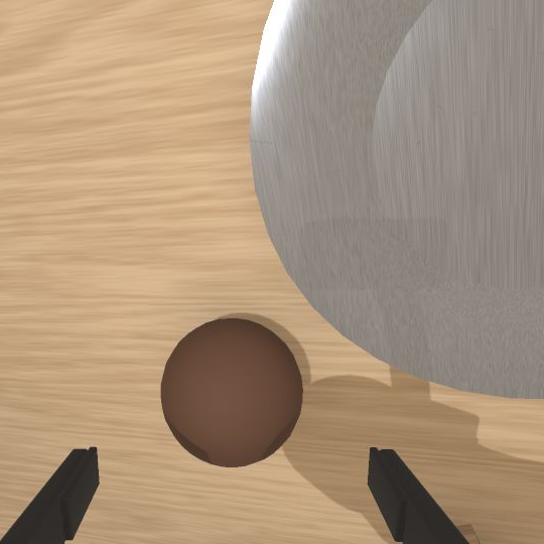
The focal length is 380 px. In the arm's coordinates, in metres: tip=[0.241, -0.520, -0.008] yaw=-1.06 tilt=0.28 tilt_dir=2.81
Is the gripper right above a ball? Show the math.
Ball: at (232, 392)
Going straight down, the gripper lands at: (245, 416)
Gap right in the image ~ -0.006 m
Gap up in the image ~ 0.008 m
Image right, in the arm's axes = (cos(yaw), sin(yaw)) = (cos(-1.06), sin(-1.06)) = (0.489, -0.872)
Image up, in the arm's axes = (-sin(yaw), cos(yaw)) = (0.872, 0.489)
Move = gap right * image right + gap up * image up = -0.006 * (0.489, -0.872) + 0.008 * (0.872, 0.489) = (0.004, 0.009) m
Target = tip + move = (0.241, -0.520) + (0.004, 0.009) = (0.245, -0.511) m
Length of the move = sqrt(0.004**2 + 0.009**2) = 0.010 m
Lined up (within 0.02 m)? 0.010 < 0.02, so yes
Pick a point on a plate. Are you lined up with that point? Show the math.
Plate: at (435, 182)
Going straight down, the gripper lands at: (245, 416)
Gap right in the image ~ 0.069 m
Gap up in the image ~ 0.083 m
Image right, in the arm's axes = (cos(yaw), sin(yaw)) = (cos(-1.06), sin(-1.06)) = (0.489, -0.872)
Image up, in the arm's axes = (-sin(yaw), cos(yaw)) = (0.872, 0.489)
Move = gap right * image right + gap up * image up = 0.069 * (0.489, -0.872) + 0.083 * (0.872, 0.489) = (0.106, -0.020) m
Target = tip + move = (0.241, -0.520) + (0.106, -0.020) = (0.347, -0.540) m
Length of the move = sqrt(0.106**2 + (-0.020)**2) = 0.108 m
Lined up (within 0.02 m)? 0.108 >= 0.02, so no
